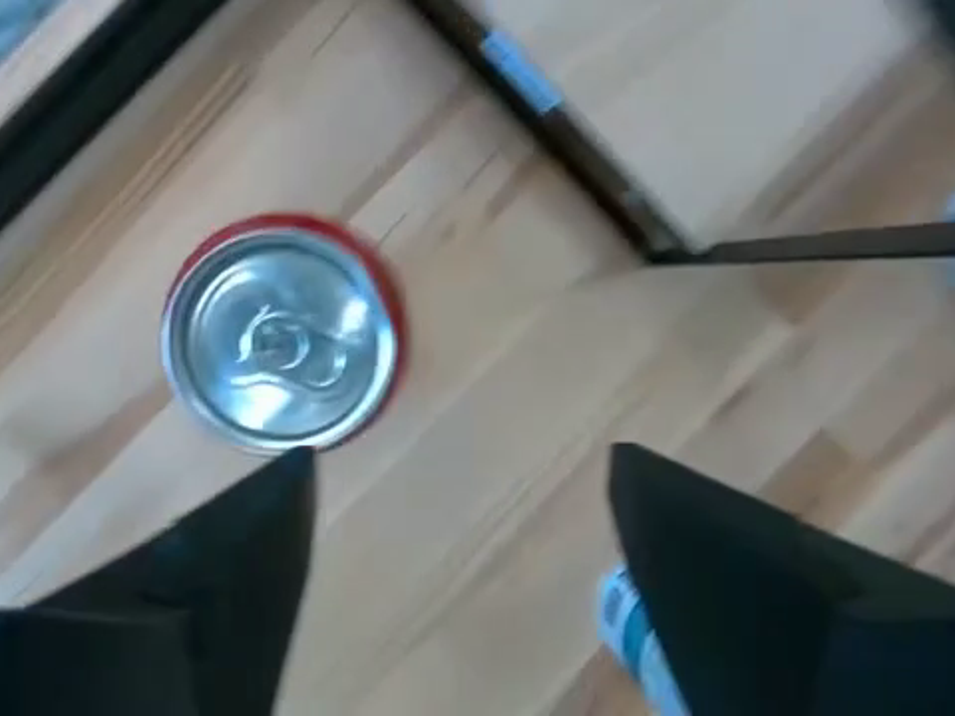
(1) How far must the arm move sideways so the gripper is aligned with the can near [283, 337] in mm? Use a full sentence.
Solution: To be in line with the can near [283, 337], the fingertips should slide 40 millimetres left.
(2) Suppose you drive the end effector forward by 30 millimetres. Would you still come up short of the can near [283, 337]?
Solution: yes
